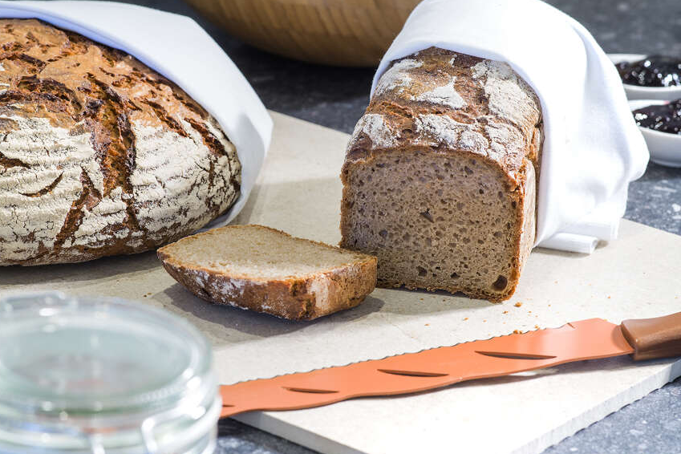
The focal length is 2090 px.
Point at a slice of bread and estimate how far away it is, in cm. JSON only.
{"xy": [270, 271], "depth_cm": 107.1}
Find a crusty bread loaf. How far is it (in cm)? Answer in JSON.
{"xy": [445, 176], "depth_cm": 109.2}
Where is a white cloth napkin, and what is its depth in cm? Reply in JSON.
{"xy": [564, 96], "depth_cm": 114.8}
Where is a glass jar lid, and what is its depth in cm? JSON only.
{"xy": [72, 383], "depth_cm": 80.2}
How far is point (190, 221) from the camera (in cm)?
114.1
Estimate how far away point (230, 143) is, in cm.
116.8
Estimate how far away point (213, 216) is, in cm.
115.9
